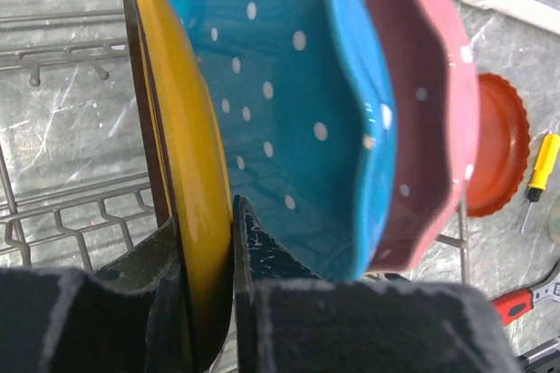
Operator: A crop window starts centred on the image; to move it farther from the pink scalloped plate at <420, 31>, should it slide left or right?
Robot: Left
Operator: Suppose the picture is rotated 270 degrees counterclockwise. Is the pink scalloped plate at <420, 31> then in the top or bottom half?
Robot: Bottom
